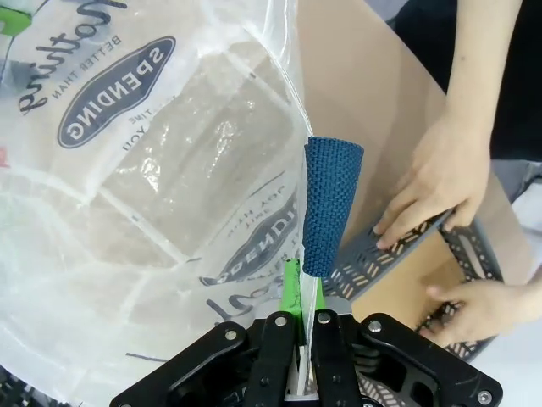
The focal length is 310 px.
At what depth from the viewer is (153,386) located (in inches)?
2.98

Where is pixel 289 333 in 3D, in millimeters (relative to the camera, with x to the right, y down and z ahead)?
(8, 41, 98)

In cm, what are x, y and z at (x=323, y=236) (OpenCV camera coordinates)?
(2.2, 0.9, 11.6)

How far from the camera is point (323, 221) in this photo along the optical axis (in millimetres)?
116

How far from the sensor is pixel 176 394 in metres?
0.08

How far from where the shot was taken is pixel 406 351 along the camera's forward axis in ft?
0.27

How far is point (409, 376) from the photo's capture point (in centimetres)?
8.0

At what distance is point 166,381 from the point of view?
0.08 m

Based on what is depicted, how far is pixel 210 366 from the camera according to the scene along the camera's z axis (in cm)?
8.8

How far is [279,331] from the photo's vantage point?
0.10 m
